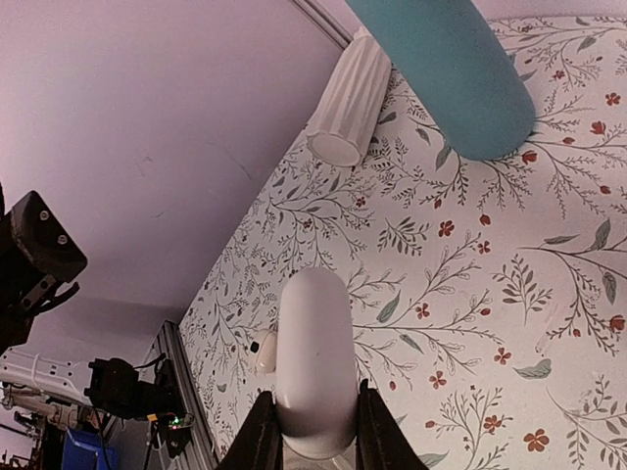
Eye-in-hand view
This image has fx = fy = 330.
Input: What distance separates pixel x=52, y=242 from the camera? Use a full sentence.
Output: Pixel x=52, y=242 has a depth from the camera of 6.7 inches.
Input: How far away does the glossy white charging case at pixel x=313, y=362 sit from the point where this was shot? Use a full sentence.
Output: Measured from the camera, the glossy white charging case at pixel x=313, y=362 is 3.3 inches away.
Input: Can you tell how far pixel x=311, y=413 is from the camera? Use a full sentence.
Output: Measured from the camera, pixel x=311, y=413 is 3.0 inches away.
Input: Depth to pixel x=331, y=259, please. Use a full sentence.
Output: Seen from the camera, pixel x=331, y=259 lies at a depth of 15.3 inches.
Input: What depth does the camera see pixel x=234, y=343 at? Use a full sentence.
Output: The z-distance from the camera to pixel x=234, y=343 is 17.7 inches.
Input: Report the depth value at pixel x=297, y=332. Use a full sentence.
Output: Seen from the camera, pixel x=297, y=332 lies at a depth of 3.7 inches.
